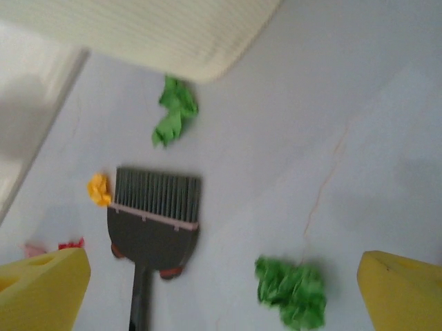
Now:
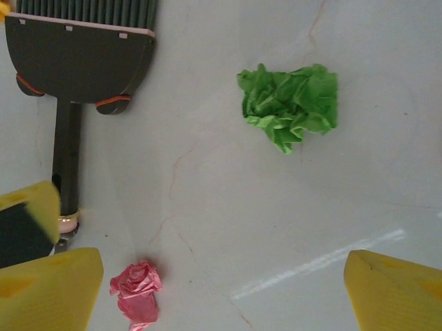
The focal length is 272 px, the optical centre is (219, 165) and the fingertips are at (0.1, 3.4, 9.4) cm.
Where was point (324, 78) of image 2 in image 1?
[312, 283]
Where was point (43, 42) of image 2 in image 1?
[128, 225]
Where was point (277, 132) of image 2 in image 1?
[285, 319]
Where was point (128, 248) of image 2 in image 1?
out of view
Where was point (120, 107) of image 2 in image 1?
[176, 277]
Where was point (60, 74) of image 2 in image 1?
[137, 247]
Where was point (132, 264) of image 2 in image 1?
out of view
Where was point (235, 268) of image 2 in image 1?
out of view
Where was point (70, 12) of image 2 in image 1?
[144, 206]
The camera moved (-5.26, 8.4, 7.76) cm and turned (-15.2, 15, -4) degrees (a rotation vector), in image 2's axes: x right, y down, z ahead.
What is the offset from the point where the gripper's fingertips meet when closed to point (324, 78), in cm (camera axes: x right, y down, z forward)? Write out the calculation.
Same point in image 1: (312, 283)
Lens distortion: small
Corrected for the turn = (312, 283) rotated by (15.2, -15, 4) degrees = (228, 204)
Parallax in y = 204 - 78 = 126 px
Pixels from centre = 204 - 165 = 39 px
Depth = (focal length * move down - pixels from centre * move ahead) / parallax = (272 * 8.4 - 39 * 7.76) / 126 = (2284.8 - 302.64) / 126 = 1982.16 / 126 = 15.7 cm
Right of the camera = (x - centre x) * depth / focal length = (324 - 219) * 15.7 / 272 = 6.1 cm
Down from the camera = (y - centre y) * depth / focal length = (78 - 165) * 15.7 / 272 = -5.0 cm
From the fingertips = (right, down, depth) - fingertips = (6.1, -5.0, 15.7) - (0.1, 3.4, 9.4) = (6.0, -8.4, 6.3) cm
Between the fingers? no
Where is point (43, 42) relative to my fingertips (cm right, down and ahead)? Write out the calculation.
Same point in image 1: (128, 225)
Lens distortion: small
Corrected for the turn = (128, 225) rotated by (15.2, -15, 4) degrees = (40, 145)
Parallax in y = 145 - 42 = 103 px
Pixels from centre = 145 - 165 = -20 px
Depth = (focal length * move down - pixels from centre * move ahead) / parallax = (272 * 8.4 - (-20) * 7.76) / 103 = (2284.8 - (-155.2)) / 103 = 2440 / 103 = 23.7 cm
Right of the camera: about -15.5 cm
Down from the camera: about -10.9 cm
From the fingertips = (right, down, depth) - fingertips = (-15.5, -10.9, 23.7) - (0.1, 3.4, 9.4) = (-15.6, -14.3, 14.3) cm
Between the fingers? no
